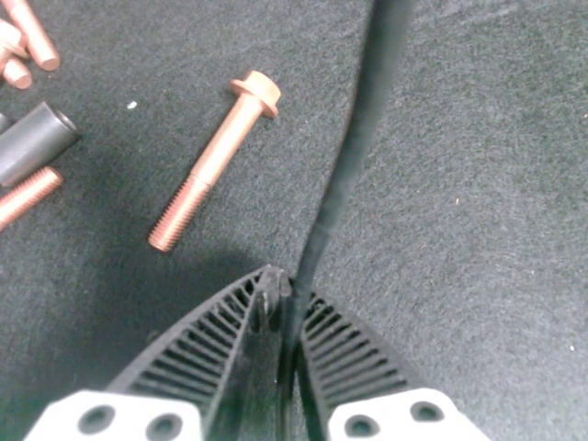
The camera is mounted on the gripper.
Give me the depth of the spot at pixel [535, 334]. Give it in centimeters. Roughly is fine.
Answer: 14 cm.
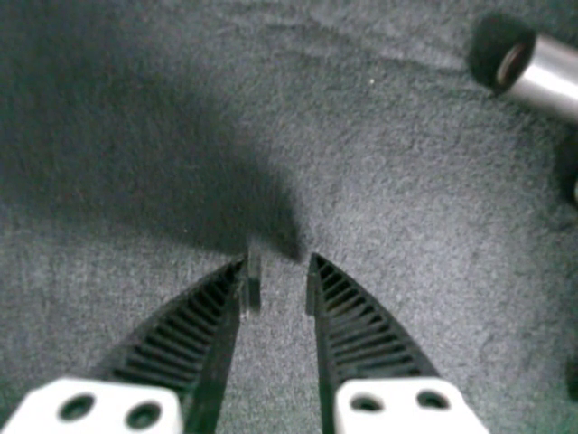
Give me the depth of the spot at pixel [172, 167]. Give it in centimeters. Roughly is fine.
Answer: 13 cm.
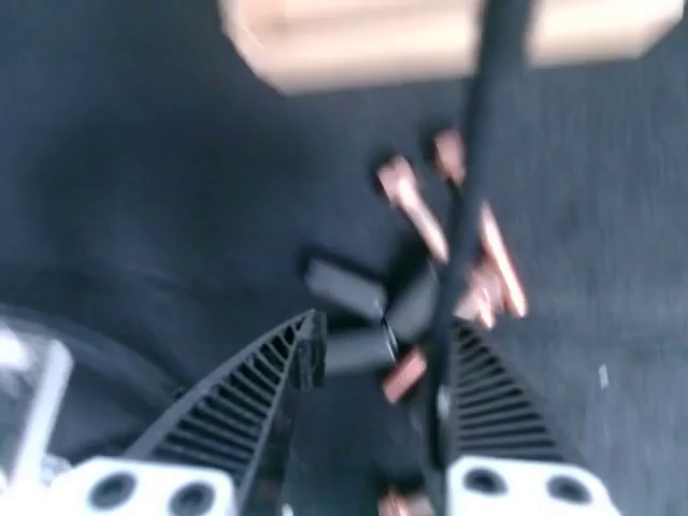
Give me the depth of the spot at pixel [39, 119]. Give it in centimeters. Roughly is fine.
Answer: 28 cm.
